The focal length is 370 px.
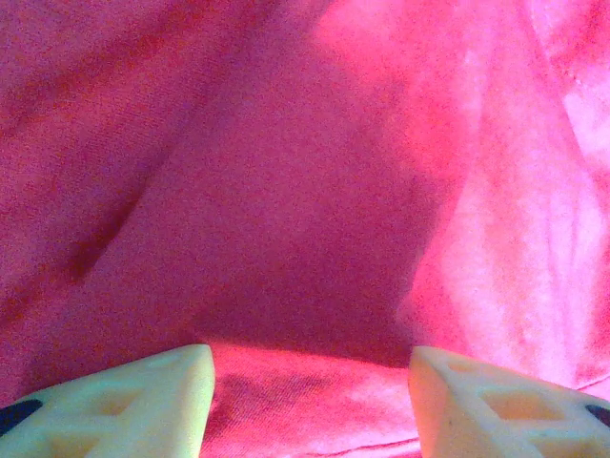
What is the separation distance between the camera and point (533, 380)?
71 millimetres

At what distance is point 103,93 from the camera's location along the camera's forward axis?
76 millimetres

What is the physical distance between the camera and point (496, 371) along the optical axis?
7.5 cm

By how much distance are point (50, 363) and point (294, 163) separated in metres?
0.07

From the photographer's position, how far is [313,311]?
9.3 cm

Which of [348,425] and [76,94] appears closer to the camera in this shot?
[76,94]

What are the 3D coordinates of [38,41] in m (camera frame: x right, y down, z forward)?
(-0.051, -0.035, 0.070)

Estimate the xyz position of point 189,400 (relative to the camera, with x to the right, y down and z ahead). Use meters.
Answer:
(-0.024, 0.036, 0.078)

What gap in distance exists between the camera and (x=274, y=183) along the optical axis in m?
0.09

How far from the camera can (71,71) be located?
73 millimetres

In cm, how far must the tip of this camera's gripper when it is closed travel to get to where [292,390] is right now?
0.9

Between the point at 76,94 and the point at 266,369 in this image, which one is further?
the point at 266,369

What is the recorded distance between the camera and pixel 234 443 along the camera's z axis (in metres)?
0.09

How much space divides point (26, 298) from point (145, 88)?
0.05 metres

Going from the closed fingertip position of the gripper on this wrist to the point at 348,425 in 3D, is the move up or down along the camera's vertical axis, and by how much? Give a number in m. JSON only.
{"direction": "down", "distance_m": 0.019}

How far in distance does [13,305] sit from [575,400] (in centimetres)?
11.0

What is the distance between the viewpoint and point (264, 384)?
0.10 m

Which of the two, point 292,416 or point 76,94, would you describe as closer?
point 76,94

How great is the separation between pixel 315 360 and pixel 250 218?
41 mm

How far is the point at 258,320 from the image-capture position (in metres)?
0.09

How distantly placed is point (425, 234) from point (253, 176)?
0.05 m

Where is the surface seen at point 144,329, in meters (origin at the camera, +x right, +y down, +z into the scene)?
(-0.036, 0.023, 0.083)

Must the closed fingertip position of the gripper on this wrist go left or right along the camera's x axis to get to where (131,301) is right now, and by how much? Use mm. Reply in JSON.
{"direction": "left", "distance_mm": 40}

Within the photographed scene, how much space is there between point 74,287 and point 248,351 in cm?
4.2

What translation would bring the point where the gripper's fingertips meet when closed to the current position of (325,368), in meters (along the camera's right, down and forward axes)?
(0.004, 0.003, 0.004)
